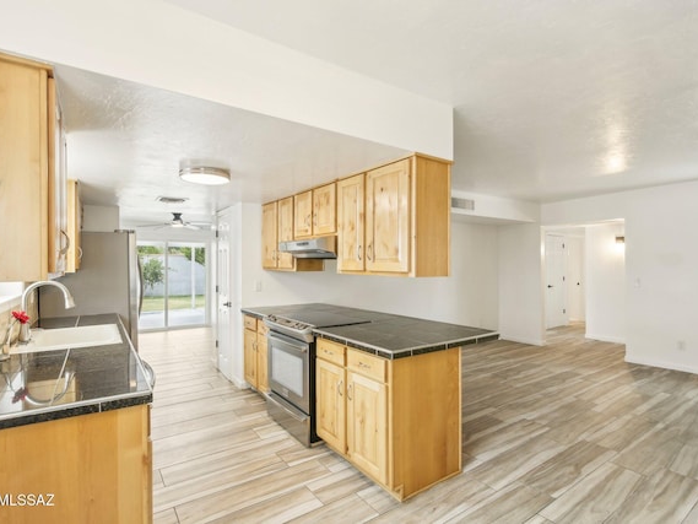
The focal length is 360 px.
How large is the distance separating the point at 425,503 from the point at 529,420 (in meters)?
1.67

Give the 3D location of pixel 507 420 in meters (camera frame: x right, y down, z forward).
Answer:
(1.45, 1.45, 3.33)

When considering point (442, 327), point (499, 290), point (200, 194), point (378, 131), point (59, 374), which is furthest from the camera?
point (499, 290)

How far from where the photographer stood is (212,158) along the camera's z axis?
2.47 meters

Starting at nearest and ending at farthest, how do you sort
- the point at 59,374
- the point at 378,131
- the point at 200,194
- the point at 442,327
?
1. the point at 59,374
2. the point at 378,131
3. the point at 442,327
4. the point at 200,194

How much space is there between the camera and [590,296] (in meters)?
7.12

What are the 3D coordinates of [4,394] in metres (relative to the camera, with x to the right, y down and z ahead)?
(-1.34, 0.51, 1.35)

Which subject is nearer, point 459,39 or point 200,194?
point 459,39

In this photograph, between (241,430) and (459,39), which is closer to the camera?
(459,39)

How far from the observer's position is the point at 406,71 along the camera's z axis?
188 centimetres

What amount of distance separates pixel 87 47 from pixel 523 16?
5.46 feet

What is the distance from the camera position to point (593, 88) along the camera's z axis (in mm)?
2147

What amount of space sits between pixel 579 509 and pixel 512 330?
4.91m

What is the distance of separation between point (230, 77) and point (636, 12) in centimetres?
169

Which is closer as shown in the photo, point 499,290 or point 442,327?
point 442,327

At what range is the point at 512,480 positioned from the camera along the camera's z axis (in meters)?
2.42

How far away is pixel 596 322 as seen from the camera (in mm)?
6960

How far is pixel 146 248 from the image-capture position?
7821mm

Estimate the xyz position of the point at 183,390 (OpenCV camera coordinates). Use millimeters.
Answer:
(-1896, 1469, 4040)

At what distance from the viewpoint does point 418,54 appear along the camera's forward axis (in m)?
1.73

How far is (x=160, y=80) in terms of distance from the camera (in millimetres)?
1380

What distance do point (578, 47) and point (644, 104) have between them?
1092 mm

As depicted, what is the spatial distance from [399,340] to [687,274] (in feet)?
15.5
